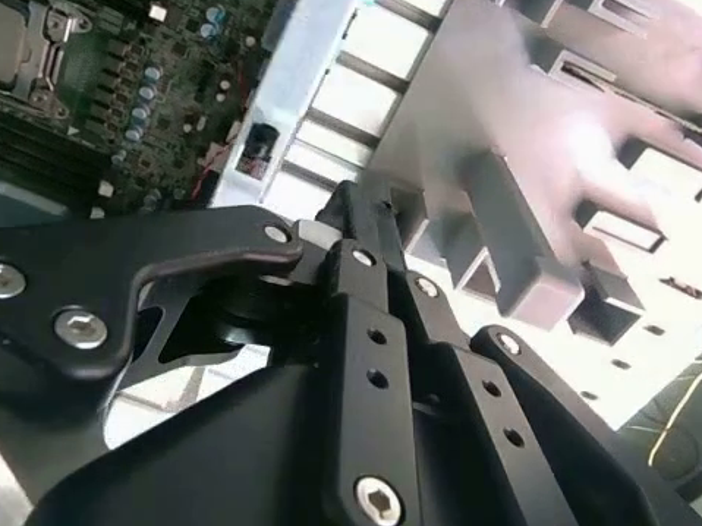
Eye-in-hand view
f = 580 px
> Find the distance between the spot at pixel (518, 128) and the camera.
Looks like 35.9 centimeters.
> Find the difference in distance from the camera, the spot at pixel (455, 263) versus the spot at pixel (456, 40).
The gap is 5.9 centimeters.
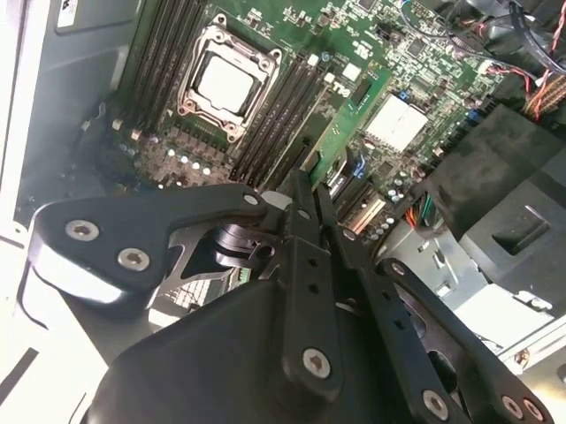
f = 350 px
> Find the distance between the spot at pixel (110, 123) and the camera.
Looks like 36.0 centimeters.
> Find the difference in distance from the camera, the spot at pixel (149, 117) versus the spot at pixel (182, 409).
The gap is 29.9 centimeters.
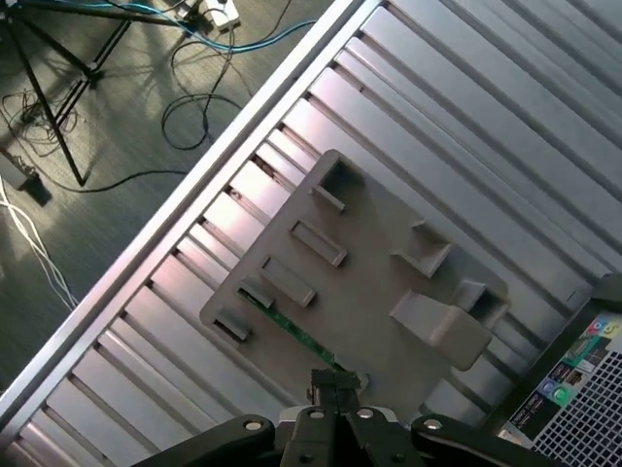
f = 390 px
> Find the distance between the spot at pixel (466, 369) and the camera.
Looks like 22.2 centimeters.
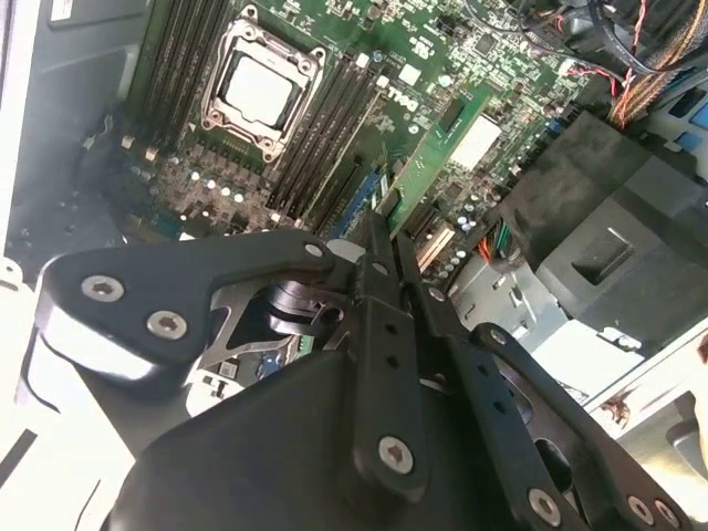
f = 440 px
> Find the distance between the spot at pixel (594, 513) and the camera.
Looks like 8.5 centimeters.
